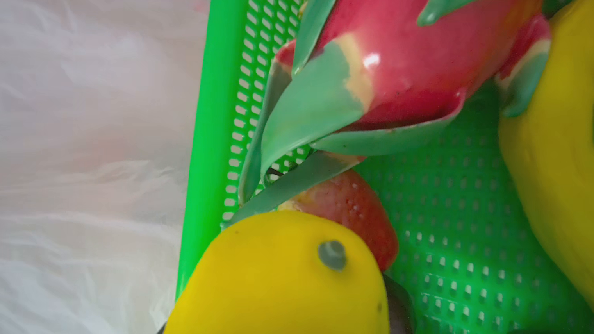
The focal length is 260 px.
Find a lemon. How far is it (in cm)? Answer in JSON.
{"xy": [275, 313], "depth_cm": 6.6}
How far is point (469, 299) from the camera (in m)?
0.15
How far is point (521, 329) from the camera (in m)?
0.13
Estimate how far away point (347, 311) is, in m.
0.07
